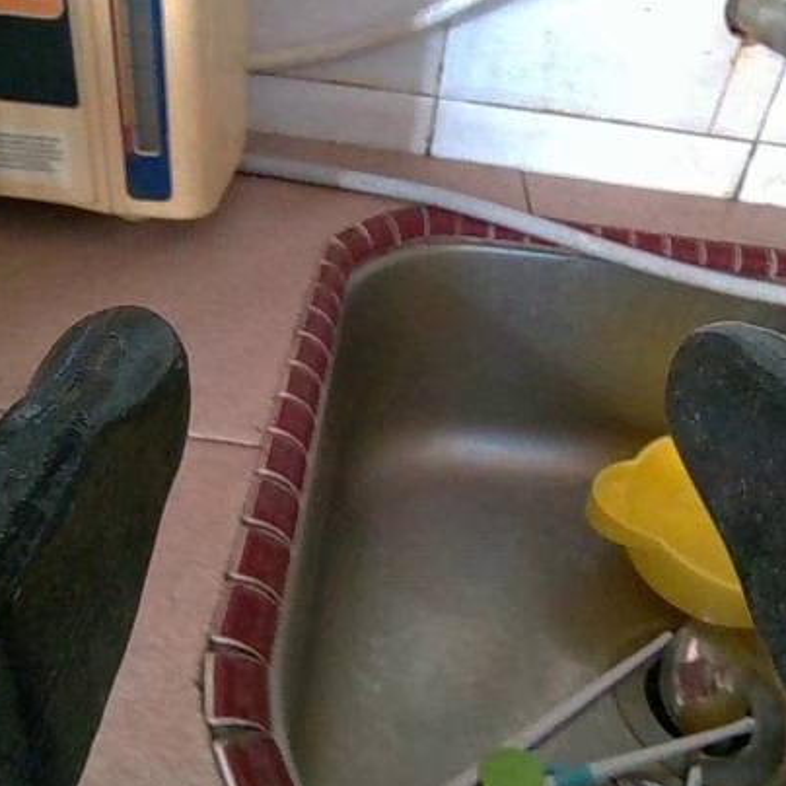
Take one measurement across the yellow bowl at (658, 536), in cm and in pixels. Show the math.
Real span ≈ 8.5 cm
Edges: (622, 463), (700, 620)
Apparent span = √((700 − 622)² + (620 − 463)²) = 175 px
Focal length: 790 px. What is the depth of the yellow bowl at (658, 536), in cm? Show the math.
Distance from the camera = focal length × real span ÷ apparent span = 790 × 8.5 ÷ 175 = 38.4 cm
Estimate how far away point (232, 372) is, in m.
0.288
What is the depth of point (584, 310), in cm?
42.3
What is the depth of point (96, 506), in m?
0.071
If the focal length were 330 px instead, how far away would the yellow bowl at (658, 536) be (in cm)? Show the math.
Distance from the camera = focal length × real span ÷ apparent span = 330 × 8.5 ÷ 175 = 16.0 cm
